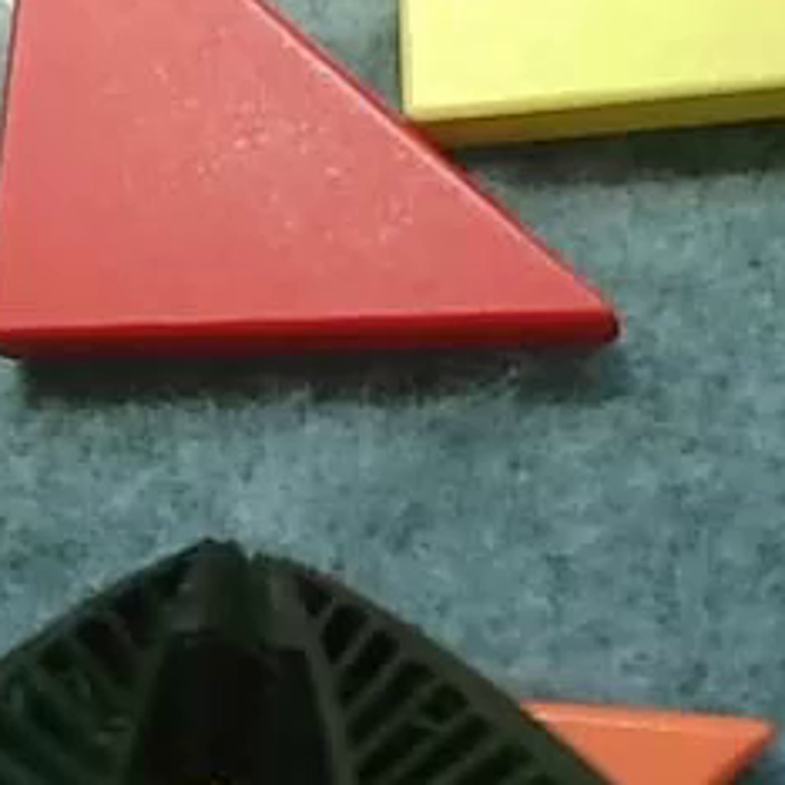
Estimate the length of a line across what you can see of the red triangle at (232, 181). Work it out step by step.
True span ≈ 4.0 cm
Edge pixels: (82, 351), (334, 67)
Span in pixels = √((334 − 82)² + (351 − 67)²) = 380 px
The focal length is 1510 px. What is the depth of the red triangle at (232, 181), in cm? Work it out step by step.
Distance from the camera = focal length × true span ÷ span in pixels = 1510 × 4.0 ÷ 380 = 15.9 cm
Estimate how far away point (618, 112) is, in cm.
15.7
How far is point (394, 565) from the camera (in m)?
0.153
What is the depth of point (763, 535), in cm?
14.8
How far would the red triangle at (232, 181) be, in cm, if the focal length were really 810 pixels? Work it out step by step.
Distance from the camera = focal length × true span ÷ span in pixels = 810 × 4.0 ÷ 380 = 8.5 cm
